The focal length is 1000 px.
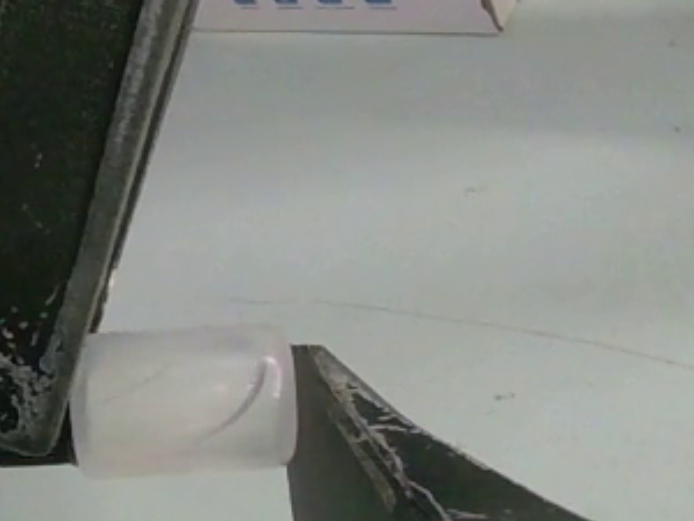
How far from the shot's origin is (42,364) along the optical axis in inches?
4.95

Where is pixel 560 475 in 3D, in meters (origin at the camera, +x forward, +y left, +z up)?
(0.386, -0.074, -0.078)

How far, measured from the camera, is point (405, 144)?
1.658ft

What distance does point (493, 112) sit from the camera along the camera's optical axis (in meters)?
0.496

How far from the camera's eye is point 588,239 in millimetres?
438

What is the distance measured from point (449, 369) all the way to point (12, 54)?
32.7 centimetres

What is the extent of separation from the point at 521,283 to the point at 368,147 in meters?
0.118

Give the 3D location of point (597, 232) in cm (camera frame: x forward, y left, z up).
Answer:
(43.9, -9.9, 1.2)

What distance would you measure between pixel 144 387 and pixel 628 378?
0.296 metres

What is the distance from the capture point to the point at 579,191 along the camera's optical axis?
45.4 cm

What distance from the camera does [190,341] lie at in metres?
0.137

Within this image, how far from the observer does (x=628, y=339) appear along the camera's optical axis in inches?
16.03

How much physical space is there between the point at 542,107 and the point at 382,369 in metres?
0.146

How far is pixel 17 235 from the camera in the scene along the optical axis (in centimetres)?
12.2

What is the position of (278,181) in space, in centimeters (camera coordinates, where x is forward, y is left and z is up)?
(52.5, 3.8, 4.1)

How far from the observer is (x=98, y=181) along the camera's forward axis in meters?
0.123

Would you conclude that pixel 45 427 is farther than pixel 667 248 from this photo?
No

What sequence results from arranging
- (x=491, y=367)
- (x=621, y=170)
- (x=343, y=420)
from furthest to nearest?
1. (x=621, y=170)
2. (x=491, y=367)
3. (x=343, y=420)

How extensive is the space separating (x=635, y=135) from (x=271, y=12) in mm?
218

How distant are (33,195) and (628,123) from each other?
1.248 feet

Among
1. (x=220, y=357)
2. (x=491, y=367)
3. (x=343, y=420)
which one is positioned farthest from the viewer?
(x=491, y=367)
